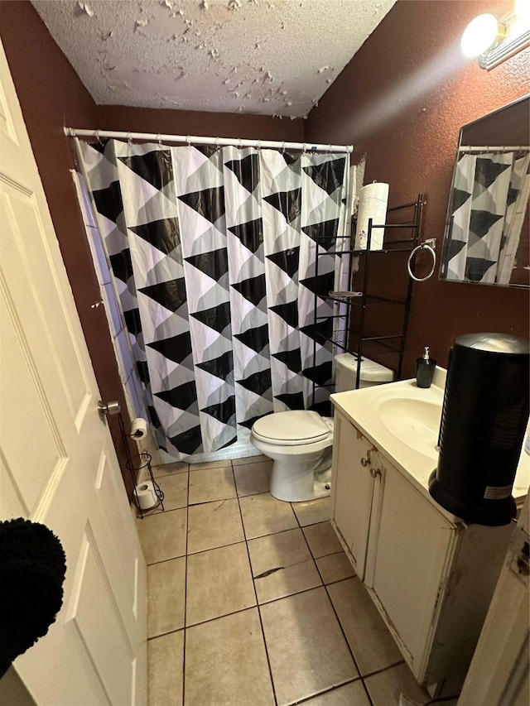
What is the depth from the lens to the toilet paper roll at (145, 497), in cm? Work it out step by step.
Edges: (141, 482), (150, 509)
True size parallel to the image plane: about 16.4 cm
Size in the image = sqrt((150 - 141)^2 + (509 - 482)^2) = 28 px
Focal length: about 290 px
Depth = focal length * true size / size in the image = 290 * 16.4 / 28 = 169.9 cm
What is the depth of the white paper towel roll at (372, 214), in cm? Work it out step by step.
Edges: (374, 182), (368, 250)
True size parallel to the image plane: about 31.4 cm
Size in the image = sqrt((374 - 368)^2 + (250 - 182)^2) = 68 px
Depth = focal length * true size / size in the image = 290 * 31.4 / 68 = 133.9 cm
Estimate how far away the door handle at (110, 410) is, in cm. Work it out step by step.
Edges: (97, 409), (121, 409)
True size parallel to the image plane: about 7.7 cm
Size in the image = 121 - 97 = 24 px
Depth = focal length * true size / size in the image = 290 * 7.7 / 24 = 93.0 cm
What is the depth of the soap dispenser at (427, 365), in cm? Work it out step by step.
Edges: (427, 346), (424, 388)
True size parallel to the image plane: about 17.5 cm
Size in the image = sqrt((427 - 424)^2 + (388 - 346)^2) = 42 px
Depth = focal length * true size / size in the image = 290 * 17.5 / 42 = 120.8 cm
